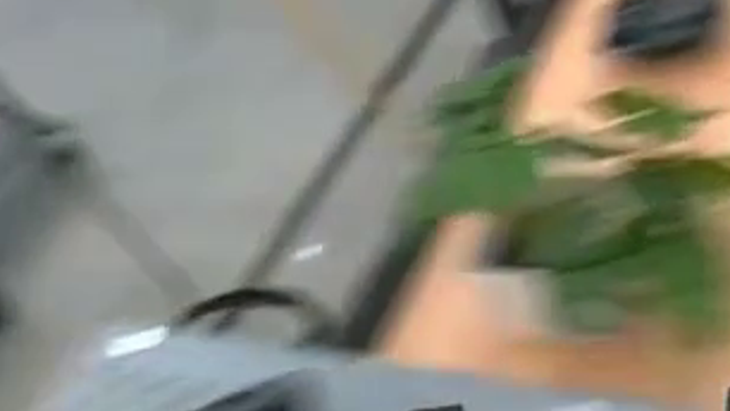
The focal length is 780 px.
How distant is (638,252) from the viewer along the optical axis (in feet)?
0.975

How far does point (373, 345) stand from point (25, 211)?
8.177 feet

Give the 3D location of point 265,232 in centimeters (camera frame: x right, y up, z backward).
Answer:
(-24.8, -7.6, -210.9)

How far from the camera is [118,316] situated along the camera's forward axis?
211.2cm

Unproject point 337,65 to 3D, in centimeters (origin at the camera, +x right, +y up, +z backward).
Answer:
(-7.5, 44.3, -259.6)

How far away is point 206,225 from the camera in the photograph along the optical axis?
2252 millimetres

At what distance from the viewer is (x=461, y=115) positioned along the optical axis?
339mm

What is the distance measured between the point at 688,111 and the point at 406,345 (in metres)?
0.204

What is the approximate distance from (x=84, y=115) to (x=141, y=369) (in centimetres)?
293.2

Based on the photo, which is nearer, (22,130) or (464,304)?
(464,304)

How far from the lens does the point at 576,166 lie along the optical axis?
1.163ft

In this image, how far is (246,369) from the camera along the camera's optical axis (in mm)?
259

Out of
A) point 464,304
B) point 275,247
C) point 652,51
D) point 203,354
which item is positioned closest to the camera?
point 203,354

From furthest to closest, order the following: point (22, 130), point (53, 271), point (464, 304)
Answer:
point (22, 130) → point (53, 271) → point (464, 304)

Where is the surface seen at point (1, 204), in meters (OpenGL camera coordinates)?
(-1.144, -0.008, -2.756)

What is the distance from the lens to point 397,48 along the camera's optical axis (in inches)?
99.04

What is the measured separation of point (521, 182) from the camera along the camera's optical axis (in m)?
0.308

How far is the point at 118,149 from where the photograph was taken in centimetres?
277.9

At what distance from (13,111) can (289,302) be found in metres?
1.629

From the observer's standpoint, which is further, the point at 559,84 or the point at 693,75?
the point at 559,84

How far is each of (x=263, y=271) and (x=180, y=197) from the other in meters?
0.518

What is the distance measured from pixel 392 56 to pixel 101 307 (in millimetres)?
1109

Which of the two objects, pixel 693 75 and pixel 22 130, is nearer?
pixel 693 75
